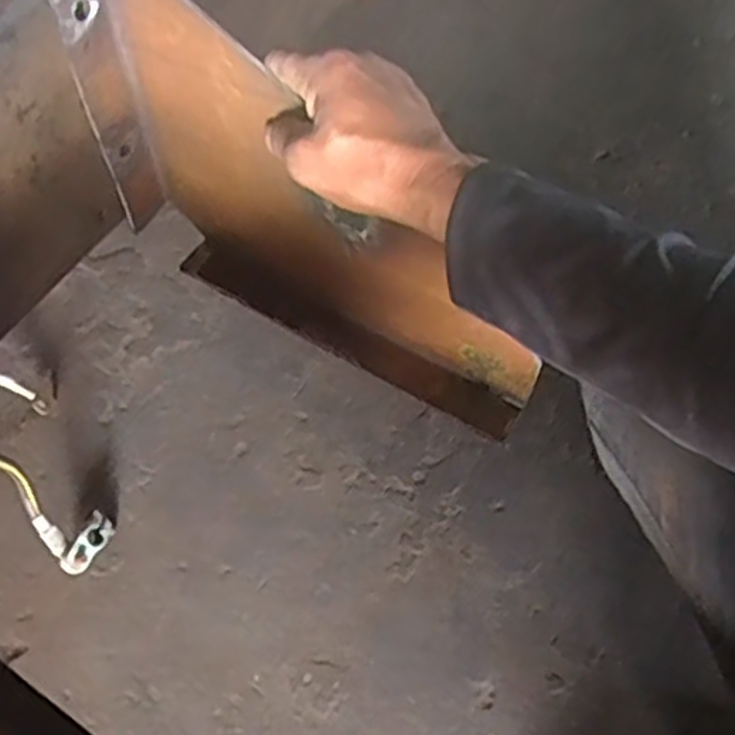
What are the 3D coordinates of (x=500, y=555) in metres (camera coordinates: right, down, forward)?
(0.120, 0.170, 0.739)

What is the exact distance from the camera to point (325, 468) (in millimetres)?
783

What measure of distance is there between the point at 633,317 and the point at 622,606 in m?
0.406

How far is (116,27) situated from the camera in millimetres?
512

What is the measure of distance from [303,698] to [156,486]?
0.240 metres

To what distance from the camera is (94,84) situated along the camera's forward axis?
0.527 metres

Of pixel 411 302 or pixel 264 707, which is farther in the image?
pixel 264 707

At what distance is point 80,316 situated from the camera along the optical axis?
2.850 feet

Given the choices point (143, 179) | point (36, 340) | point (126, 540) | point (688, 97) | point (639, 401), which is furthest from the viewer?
point (688, 97)

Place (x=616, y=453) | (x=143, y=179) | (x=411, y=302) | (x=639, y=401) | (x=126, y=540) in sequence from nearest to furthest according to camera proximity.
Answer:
(x=639, y=401) < (x=616, y=453) < (x=411, y=302) < (x=143, y=179) < (x=126, y=540)

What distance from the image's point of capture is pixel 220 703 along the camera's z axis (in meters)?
0.688

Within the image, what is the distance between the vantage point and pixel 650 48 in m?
1.065

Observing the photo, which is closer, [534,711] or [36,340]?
[534,711]

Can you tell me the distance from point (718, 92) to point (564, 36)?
233mm

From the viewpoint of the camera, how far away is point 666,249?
391 mm

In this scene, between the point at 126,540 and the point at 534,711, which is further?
the point at 126,540

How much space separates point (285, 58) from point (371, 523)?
0.439 meters

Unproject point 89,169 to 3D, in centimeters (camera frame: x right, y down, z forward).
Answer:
(-19.3, -13.8, 56.6)

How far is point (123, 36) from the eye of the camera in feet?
1.700

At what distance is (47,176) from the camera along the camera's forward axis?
0.532 m

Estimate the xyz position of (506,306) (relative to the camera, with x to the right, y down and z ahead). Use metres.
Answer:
(0.072, -0.032, 0.424)

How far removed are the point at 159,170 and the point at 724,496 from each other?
0.457 meters

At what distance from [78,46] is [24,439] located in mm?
429
